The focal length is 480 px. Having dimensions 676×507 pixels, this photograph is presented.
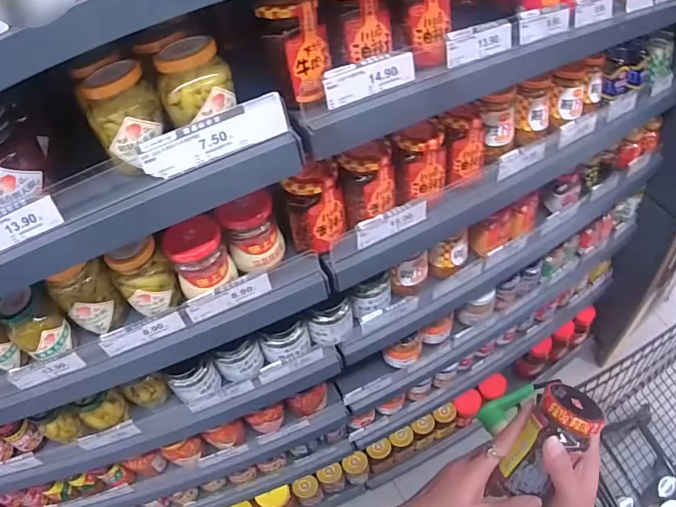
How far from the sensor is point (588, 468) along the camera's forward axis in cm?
34.0

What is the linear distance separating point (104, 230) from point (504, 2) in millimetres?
573

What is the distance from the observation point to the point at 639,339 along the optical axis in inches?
61.60

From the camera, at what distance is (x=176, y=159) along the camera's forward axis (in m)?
0.39

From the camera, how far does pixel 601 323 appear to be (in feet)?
4.46

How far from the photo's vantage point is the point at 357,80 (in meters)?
0.43

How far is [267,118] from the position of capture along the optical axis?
0.41m

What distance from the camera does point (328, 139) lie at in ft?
1.45

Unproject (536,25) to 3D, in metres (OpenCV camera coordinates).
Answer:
(0.249, -0.261, 0.488)

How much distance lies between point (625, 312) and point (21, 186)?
5.030 ft

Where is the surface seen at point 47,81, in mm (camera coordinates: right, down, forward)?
(-281, -166, 379)

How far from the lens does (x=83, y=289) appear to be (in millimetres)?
469

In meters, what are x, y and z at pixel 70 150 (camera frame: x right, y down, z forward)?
(-0.273, -0.103, 0.425)

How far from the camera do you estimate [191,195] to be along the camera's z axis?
0.47 m
